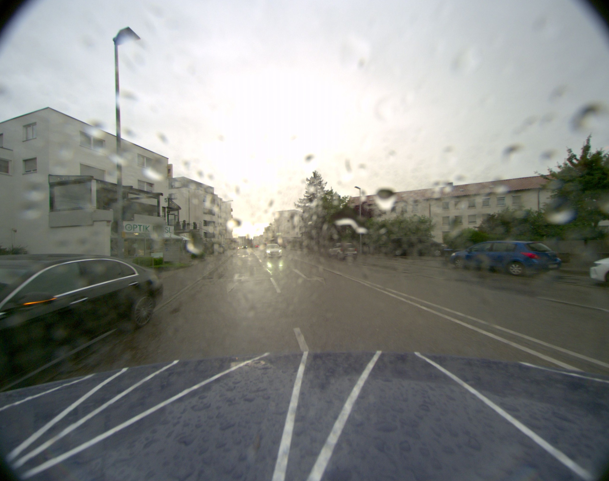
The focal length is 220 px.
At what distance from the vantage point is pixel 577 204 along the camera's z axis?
18084 mm

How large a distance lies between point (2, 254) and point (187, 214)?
100ft

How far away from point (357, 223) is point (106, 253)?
88.1 ft

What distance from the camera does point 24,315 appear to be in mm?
2277

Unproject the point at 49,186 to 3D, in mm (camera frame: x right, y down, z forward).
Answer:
(-20874, -4418, 17990)

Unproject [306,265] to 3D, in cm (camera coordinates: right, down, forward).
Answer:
(18, 174, 1509)

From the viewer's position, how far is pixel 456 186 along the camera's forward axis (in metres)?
40.8

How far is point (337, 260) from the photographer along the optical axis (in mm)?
18554

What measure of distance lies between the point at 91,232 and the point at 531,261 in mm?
26634

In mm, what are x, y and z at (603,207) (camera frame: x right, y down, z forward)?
(23227, -2590, 16575)

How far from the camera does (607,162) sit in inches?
638

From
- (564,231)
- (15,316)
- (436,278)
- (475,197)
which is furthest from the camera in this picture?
(475,197)

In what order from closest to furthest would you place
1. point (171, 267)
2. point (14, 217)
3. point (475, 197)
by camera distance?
1. point (171, 267)
2. point (14, 217)
3. point (475, 197)

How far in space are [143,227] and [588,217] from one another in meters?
37.1

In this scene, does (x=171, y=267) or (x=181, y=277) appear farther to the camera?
(x=171, y=267)

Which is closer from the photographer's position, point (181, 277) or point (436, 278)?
point (436, 278)

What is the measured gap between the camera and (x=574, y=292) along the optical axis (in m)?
6.75

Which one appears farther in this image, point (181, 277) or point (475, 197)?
point (475, 197)

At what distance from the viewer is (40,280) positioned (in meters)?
2.75

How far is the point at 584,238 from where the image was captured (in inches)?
659

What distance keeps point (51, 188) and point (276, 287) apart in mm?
22619

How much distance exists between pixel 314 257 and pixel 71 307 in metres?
20.5

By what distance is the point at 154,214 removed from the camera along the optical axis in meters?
22.3
